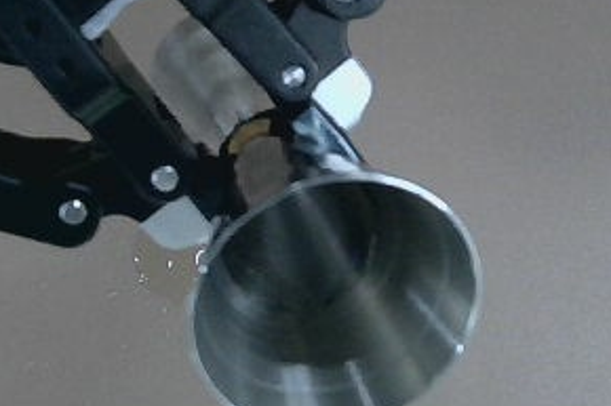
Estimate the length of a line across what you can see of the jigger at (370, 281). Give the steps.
Physical size: about 4.8 cm
Opposite edges: (212, 380), (462, 224)
Size in the image = sqrt((462 - 212)^2 + (380 - 224)^2) = 295 px
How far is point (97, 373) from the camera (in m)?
0.391
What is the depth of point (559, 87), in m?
0.411
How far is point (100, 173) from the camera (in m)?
0.194
